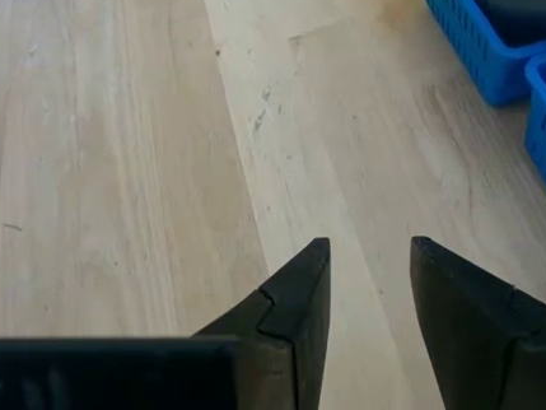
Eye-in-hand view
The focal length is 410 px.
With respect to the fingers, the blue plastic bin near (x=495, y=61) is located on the right.
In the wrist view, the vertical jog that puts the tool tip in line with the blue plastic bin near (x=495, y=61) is 42mm up.
